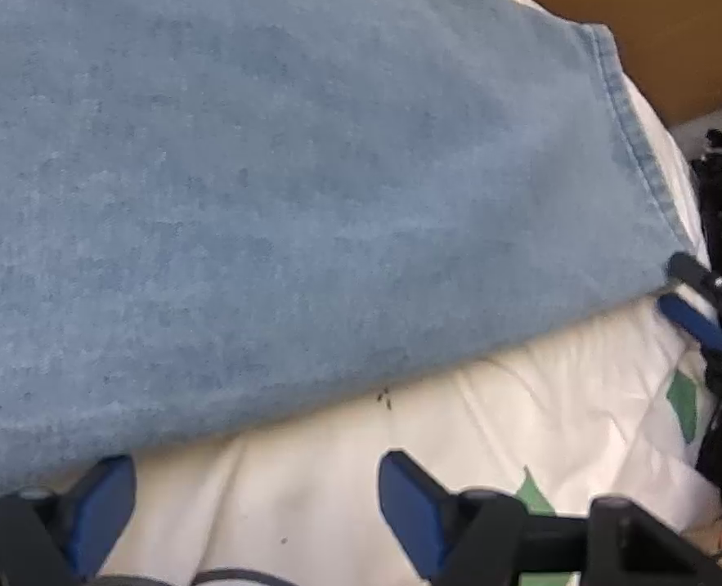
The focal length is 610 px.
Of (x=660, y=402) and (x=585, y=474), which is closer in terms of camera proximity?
(x=585, y=474)

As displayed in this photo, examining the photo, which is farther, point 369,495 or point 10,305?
point 369,495

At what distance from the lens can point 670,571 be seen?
7.4 cm

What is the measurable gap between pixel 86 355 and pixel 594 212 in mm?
297

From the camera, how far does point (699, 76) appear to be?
15.79 inches

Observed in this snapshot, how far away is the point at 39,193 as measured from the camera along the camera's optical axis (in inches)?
5.84

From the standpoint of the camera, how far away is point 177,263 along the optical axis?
17.0 centimetres

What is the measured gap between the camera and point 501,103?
31.2 cm

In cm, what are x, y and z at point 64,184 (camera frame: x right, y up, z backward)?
(-8.4, 3.2, -15.4)

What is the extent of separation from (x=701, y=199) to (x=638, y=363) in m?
0.21

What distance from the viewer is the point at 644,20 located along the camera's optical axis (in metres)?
0.39

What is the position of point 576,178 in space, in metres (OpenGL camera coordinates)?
(0.132, 0.068, -0.339)

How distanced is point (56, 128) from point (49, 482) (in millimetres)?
102

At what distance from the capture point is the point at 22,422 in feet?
0.42

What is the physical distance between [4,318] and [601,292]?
0.29 metres

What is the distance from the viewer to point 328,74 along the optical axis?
0.760 ft

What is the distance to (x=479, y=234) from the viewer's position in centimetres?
26.3

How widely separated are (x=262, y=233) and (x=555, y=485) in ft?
0.56

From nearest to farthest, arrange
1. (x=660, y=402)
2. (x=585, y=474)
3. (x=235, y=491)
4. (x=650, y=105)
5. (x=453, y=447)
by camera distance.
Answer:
(x=235, y=491), (x=453, y=447), (x=585, y=474), (x=660, y=402), (x=650, y=105)

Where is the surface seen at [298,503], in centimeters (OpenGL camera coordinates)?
(-1.8, -6.4, -17.4)

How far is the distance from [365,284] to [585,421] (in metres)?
0.14

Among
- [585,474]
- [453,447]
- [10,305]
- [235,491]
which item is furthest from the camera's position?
[585,474]

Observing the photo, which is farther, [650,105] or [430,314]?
[650,105]
